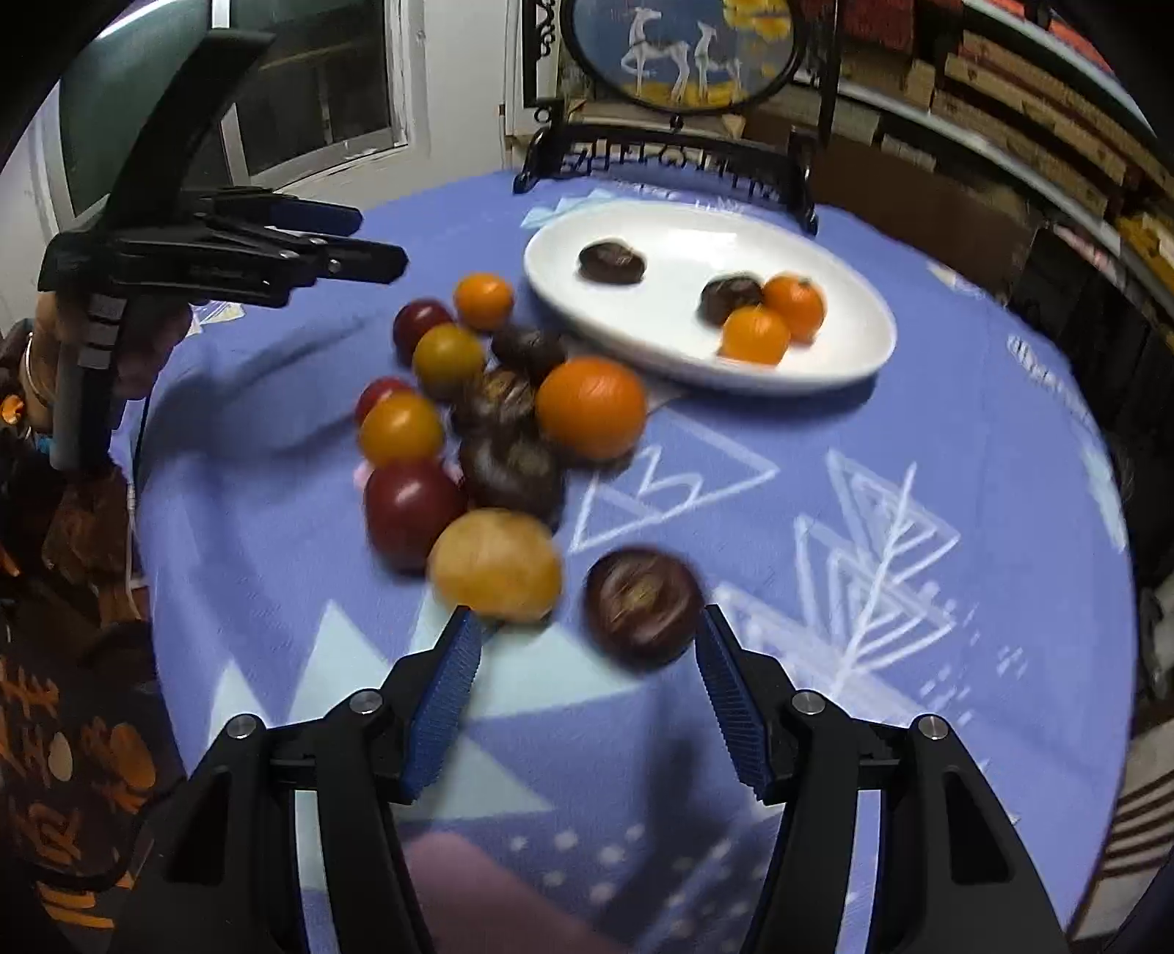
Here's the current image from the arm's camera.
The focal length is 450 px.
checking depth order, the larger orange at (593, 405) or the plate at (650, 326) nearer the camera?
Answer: The larger orange
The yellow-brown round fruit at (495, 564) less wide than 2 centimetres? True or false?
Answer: False
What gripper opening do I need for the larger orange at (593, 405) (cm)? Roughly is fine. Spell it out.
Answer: Four centimetres
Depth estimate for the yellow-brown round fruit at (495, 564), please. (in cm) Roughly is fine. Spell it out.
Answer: Thirteen centimetres
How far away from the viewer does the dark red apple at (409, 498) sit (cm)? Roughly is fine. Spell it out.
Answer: Fourteen centimetres
